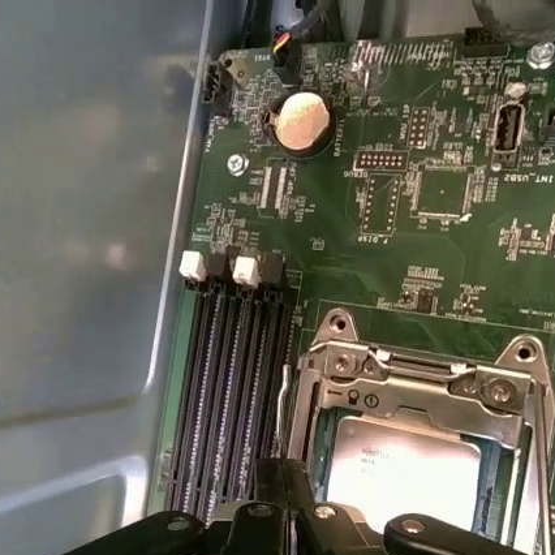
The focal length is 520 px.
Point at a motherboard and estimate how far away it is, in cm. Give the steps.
Pixel: (468, 209)
Edges: (409, 501), (426, 38)
Span in the image = sqrt((426 - 409)^2 + (501 - 38)^2) = 463 px
Physical span ≈ 14.4 cm
Distance = focal length * physical span / span in the image = 520 * 14.4 / 463 = 16.2 cm
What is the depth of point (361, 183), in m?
0.17
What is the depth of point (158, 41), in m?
0.17
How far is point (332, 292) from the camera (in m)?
0.17
